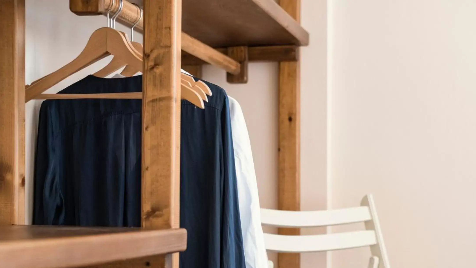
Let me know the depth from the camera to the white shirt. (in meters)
Approx. 2.46 metres
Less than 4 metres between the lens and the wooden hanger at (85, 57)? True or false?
True
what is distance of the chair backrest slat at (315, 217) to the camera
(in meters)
Approx. 3.17 metres
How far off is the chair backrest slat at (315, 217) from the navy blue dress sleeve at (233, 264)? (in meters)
Approx. 0.81 metres
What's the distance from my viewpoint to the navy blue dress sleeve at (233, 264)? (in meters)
Approx. 2.40 metres
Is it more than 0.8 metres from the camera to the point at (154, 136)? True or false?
True
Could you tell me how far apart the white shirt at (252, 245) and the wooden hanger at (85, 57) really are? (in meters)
Approx. 0.60 metres
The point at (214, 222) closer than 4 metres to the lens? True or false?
True
